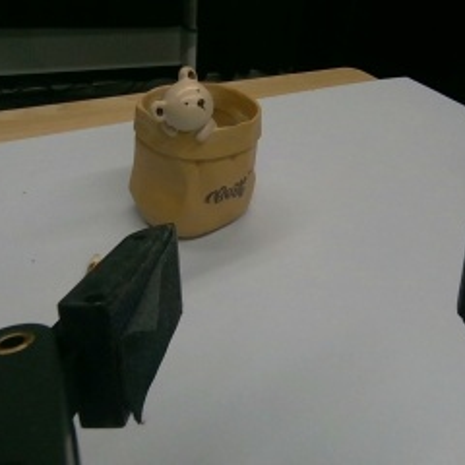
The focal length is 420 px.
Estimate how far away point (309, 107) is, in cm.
48.3
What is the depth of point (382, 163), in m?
0.407
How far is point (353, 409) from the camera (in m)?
0.204
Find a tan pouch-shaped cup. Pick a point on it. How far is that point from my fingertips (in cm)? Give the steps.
Where the fingertips would meet: at (315, 260), depth ≈ 11.4 cm
Tan pouch-shaped cup: at (196, 175), depth ≈ 25.0 cm
Ahead = object depth − fingertip depth = 25.0 − 11.4 = 13.6 cm
Right of the fingertips ≈ -5.9 cm
Down from the fingertips ≈ -4.2 cm
Total distance = √(ahead² + right² + down²) = √(13.6² + (-5.9)² + (-4.2)²) = 15.4 cm
